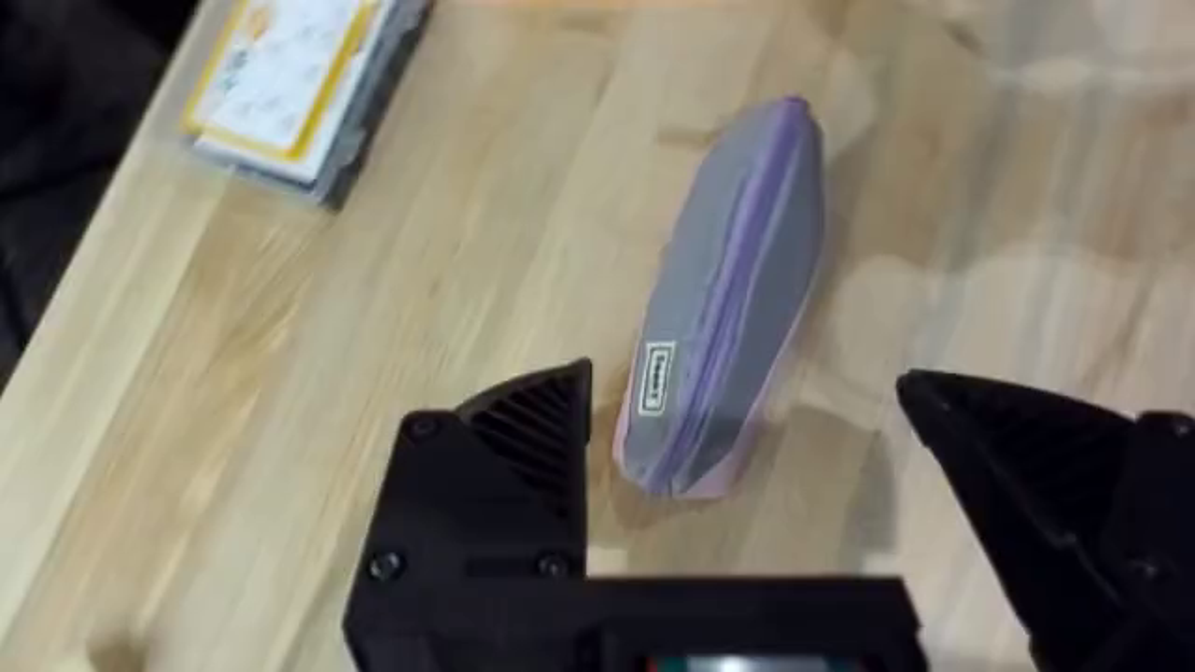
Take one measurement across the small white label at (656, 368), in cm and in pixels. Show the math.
Actual span ~ 3.6 cm
Edge pixels: (649, 414), (661, 343)
Span in the image = sqrt((661 - 649)**2 + (414 - 343)**2) = 72 px
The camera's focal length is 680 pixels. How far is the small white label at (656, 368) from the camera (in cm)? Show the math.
Distance from the camera = focal length * actual span / span in the image = 680 * 3.6 / 72 = 34.0 cm
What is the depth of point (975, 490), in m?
0.169
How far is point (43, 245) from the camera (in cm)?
138.6
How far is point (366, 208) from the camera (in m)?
0.461
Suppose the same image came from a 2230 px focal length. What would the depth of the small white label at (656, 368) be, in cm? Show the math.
Distance from the camera = focal length * actual span / span in the image = 2230 * 3.6 / 72 = 111.5 cm
